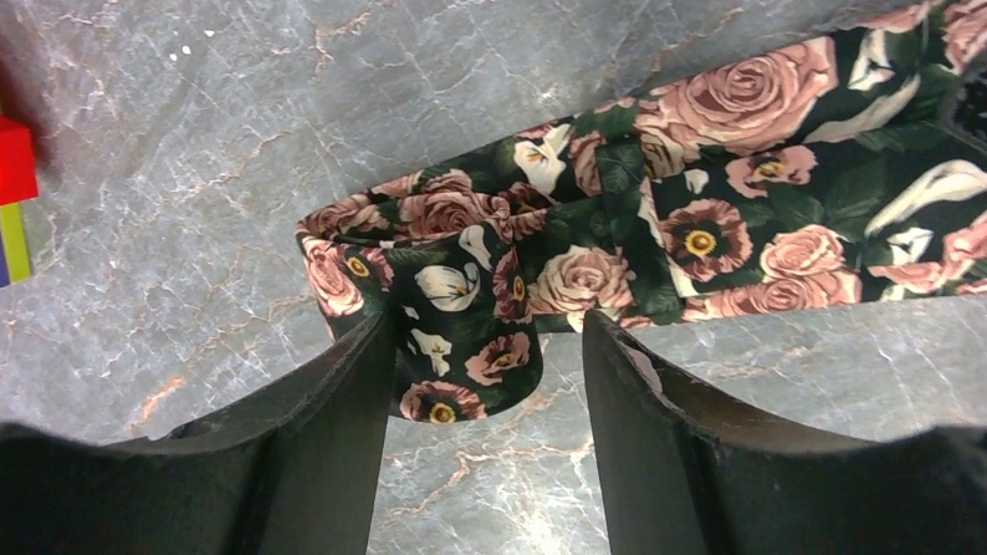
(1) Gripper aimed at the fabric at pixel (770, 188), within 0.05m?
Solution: no
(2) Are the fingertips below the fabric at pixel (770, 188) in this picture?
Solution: yes
